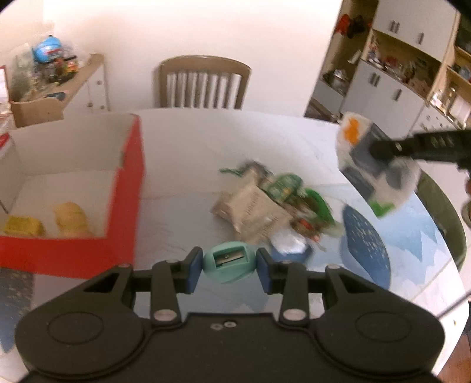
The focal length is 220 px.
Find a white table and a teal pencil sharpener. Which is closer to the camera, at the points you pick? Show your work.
White table: at (206, 133), depth ≈ 45.0 cm
Teal pencil sharpener: at (227, 263), depth ≈ 12.6 cm
Depths: 12.6 < 45.0
Closer to the camera: teal pencil sharpener
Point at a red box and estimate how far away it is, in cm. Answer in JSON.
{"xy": [126, 188], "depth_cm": 22.4}
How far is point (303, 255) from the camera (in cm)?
30.0
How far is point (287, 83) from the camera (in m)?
1.066
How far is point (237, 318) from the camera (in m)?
0.060
